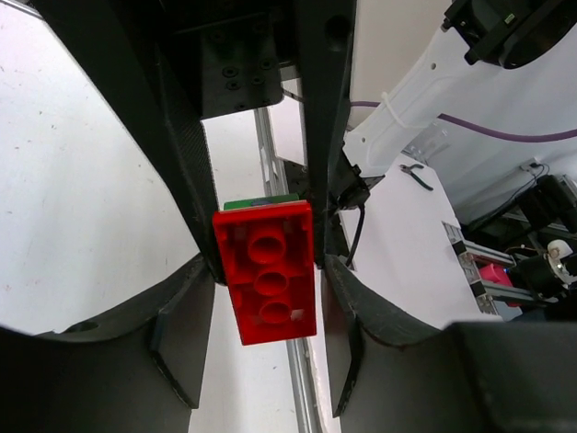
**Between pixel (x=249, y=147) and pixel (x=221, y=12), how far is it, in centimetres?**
50.9 centimetres

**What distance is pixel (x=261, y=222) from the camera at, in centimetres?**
12.1 centimetres

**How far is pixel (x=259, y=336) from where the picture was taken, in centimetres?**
14.9 centimetres

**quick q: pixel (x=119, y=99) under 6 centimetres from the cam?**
No

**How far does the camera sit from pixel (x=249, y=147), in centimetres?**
62.3 centimetres

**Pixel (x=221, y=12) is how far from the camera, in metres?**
0.118 metres

